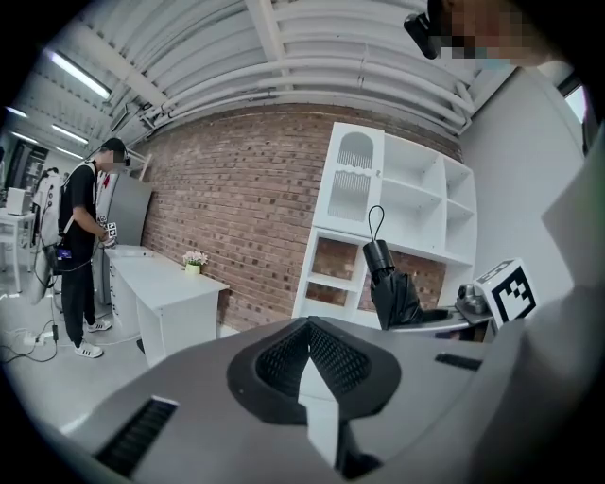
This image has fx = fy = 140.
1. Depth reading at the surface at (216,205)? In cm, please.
108.0
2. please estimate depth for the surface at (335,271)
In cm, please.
92.6
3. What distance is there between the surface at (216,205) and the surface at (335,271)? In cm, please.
109.8
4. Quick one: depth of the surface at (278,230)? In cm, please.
99.7
